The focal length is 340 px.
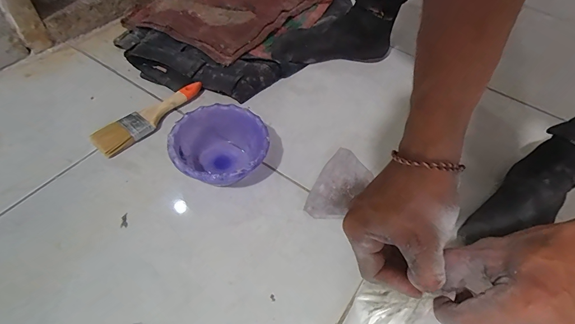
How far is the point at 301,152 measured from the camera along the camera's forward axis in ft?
1.68

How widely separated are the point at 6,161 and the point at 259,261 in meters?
0.38

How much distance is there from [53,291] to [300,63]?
0.50 metres

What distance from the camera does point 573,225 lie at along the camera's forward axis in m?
0.22

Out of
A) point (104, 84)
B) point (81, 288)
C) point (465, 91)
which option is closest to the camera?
point (465, 91)

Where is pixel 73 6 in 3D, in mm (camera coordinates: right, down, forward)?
(-400, -291, 633)

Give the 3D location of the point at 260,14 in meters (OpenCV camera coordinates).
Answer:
(-0.055, -0.299, 0.684)

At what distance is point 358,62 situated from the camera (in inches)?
25.77

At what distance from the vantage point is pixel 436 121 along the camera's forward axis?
0.729 ft

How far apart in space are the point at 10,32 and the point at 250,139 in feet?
1.49

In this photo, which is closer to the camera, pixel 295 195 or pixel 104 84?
pixel 295 195

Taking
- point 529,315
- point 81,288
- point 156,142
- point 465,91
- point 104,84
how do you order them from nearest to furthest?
point 529,315
point 465,91
point 81,288
point 156,142
point 104,84

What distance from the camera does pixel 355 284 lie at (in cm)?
39.0

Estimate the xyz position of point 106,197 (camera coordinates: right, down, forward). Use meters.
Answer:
(-0.238, 0.047, 0.444)

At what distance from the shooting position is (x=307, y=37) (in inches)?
25.01

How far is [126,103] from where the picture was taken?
56.8 cm

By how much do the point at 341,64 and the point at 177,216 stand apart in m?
0.42

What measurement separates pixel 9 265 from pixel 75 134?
8.38 inches

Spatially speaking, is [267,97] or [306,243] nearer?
[306,243]

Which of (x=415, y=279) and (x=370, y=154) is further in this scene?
(x=370, y=154)

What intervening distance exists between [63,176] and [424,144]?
1.511 feet

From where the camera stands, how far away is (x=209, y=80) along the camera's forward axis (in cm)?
57.8

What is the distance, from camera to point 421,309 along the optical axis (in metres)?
0.25
